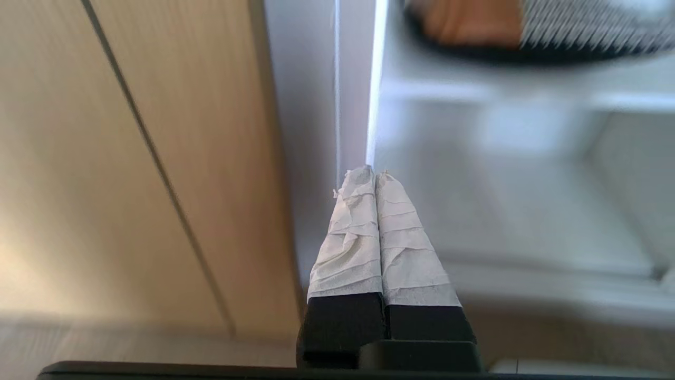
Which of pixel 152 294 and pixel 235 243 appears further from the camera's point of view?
pixel 152 294

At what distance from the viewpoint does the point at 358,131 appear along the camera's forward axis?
1.797 feet

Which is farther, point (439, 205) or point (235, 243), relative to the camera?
point (439, 205)

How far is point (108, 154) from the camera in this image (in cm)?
46.2

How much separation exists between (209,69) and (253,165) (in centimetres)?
13.5

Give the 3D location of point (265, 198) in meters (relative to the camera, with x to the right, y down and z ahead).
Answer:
(-0.106, 0.007, 0.500)

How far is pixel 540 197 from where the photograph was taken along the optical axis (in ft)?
3.38

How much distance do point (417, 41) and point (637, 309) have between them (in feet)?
2.73

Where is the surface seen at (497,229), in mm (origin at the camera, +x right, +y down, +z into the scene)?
(434, 100, 941)

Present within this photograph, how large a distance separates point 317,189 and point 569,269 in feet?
2.29

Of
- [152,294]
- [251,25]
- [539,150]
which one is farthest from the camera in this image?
[539,150]

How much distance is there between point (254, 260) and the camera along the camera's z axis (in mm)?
608

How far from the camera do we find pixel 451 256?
0.88 meters

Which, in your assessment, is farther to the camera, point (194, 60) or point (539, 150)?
point (539, 150)

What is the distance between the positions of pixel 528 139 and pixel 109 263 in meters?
1.25

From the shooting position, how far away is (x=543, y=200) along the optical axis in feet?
3.34

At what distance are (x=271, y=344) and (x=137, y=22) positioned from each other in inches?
27.84

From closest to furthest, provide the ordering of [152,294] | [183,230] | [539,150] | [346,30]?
1. [346,30]
2. [183,230]
3. [152,294]
4. [539,150]

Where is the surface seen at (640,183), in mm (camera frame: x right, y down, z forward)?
(819, -25, 928)

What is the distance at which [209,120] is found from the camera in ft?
1.36

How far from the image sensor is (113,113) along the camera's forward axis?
0.41m

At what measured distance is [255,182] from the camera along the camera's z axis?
0.48 metres

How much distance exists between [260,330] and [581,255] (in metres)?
0.82
